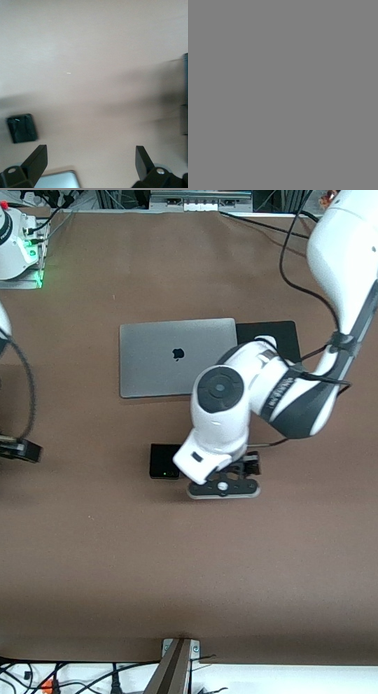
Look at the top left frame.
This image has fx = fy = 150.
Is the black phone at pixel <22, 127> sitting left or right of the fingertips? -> Left for the black phone at pixel <22, 127>.
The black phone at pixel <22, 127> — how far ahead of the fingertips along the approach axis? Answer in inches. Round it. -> That'd be 10 inches.
